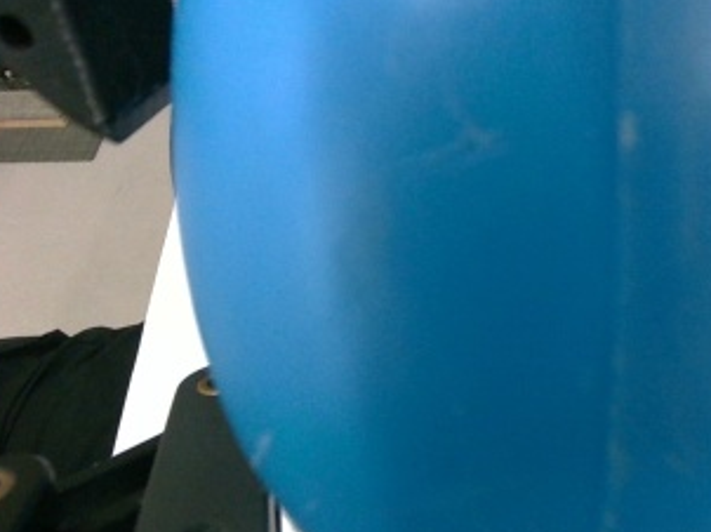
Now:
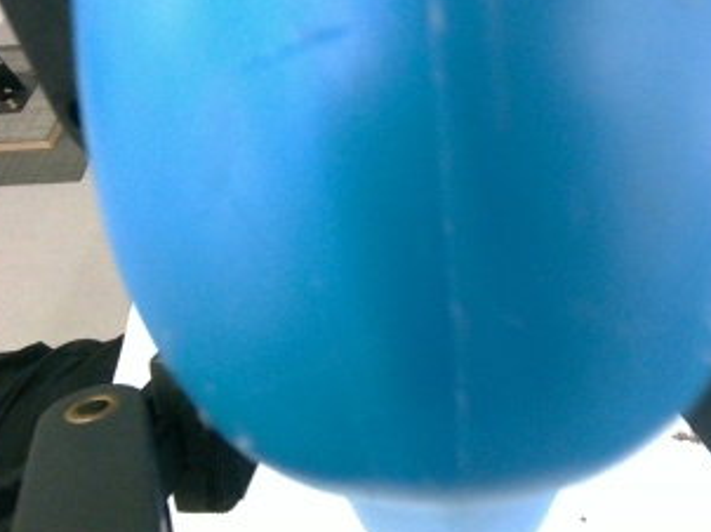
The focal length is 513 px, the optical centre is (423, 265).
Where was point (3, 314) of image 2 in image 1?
[14, 290]
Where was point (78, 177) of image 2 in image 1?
[91, 157]
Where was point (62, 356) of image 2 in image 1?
[79, 344]
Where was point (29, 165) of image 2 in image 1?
[42, 144]
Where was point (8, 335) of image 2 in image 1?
[18, 312]
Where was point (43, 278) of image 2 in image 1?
[54, 257]
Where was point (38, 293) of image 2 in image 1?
[49, 271]
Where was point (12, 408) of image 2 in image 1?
[32, 394]
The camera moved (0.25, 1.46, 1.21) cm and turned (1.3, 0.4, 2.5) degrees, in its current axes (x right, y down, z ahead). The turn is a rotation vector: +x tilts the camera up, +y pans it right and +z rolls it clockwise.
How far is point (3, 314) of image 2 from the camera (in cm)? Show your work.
Match in image 1: (14, 290)
Lens distortion: small
Corrected for the turn = (14, 290) rotated by (-1.3, -0.4, -2.5) degrees = (9, 320)
Shift in x = 9 - 3 = 6 px, too small to triangulate
Depth ≈ 99.4 cm
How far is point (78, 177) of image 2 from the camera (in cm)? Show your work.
Match in image 1: (91, 157)
Lens distortion: small
Corrected for the turn = (91, 157) rotated by (-1.3, -0.4, -2.5) degrees = (83, 183)
Shift in y = 183 - 177 = 6 px, too small to triangulate
Depth ≈ 119.2 cm
